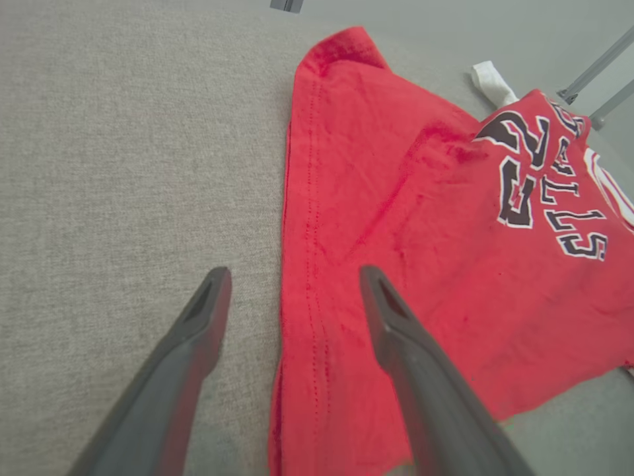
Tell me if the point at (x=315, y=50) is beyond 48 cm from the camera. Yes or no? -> no
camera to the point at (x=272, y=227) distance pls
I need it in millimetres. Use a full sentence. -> From where the picture was taken, the point at (x=272, y=227) is about 164 mm away.
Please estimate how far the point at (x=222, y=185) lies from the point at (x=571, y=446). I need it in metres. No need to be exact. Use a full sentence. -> Between the point at (x=222, y=185) and the point at (x=571, y=446), the distance is 0.24 m.
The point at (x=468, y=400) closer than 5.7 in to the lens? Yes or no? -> yes
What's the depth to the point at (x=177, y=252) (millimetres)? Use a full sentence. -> The depth of the point at (x=177, y=252) is 140 mm.
